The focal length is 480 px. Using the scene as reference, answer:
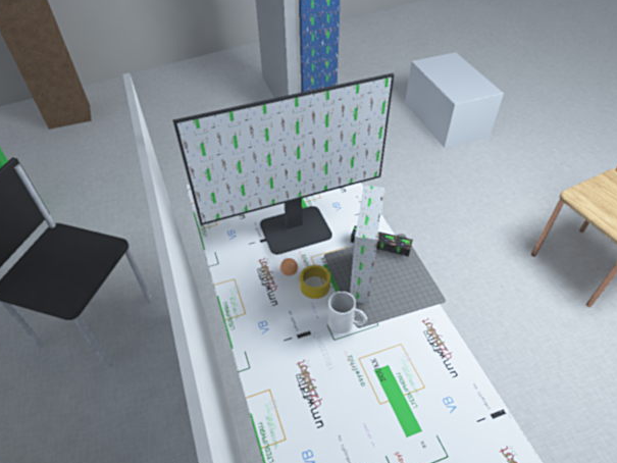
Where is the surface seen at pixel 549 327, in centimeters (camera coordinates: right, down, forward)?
(119.1, 47.7, 237.0)

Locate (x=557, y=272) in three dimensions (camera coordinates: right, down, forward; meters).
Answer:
(1.349, 0.224, 2.598)

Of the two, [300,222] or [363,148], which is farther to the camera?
[300,222]

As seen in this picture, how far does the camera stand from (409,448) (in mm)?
1164

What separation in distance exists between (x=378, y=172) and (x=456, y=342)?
58.9 centimetres

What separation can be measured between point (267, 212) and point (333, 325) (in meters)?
0.531

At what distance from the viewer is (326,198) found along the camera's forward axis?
1757 millimetres

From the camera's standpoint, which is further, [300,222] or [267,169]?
[300,222]

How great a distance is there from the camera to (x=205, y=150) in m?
1.286

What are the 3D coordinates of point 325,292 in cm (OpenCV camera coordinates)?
(5.2, 18.4, 145.6)

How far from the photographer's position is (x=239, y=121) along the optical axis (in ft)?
4.138

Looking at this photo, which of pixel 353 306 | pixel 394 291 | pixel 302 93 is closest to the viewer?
pixel 302 93

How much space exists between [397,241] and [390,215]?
4.475ft

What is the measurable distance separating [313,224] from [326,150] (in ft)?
1.014

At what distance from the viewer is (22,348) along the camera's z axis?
2333 millimetres

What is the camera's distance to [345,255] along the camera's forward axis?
157.3 centimetres

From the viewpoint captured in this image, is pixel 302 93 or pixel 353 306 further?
pixel 353 306

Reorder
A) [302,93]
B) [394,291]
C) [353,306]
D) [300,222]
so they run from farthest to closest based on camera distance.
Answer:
[300,222]
[394,291]
[353,306]
[302,93]

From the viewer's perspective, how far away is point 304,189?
1.521 meters

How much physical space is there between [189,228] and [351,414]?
6.183 ft

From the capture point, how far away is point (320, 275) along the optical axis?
4.945ft

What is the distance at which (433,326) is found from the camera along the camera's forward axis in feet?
4.559

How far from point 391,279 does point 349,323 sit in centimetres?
23.6
